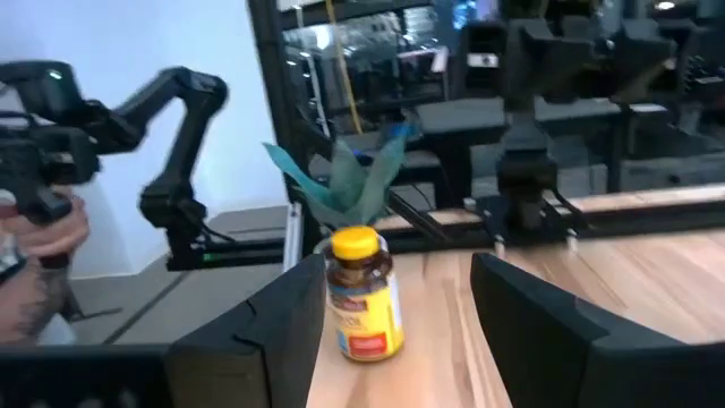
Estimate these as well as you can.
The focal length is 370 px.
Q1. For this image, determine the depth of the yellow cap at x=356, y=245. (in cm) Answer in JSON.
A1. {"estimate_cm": 35.0}

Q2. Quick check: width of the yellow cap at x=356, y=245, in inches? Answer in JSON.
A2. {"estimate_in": 1.8}

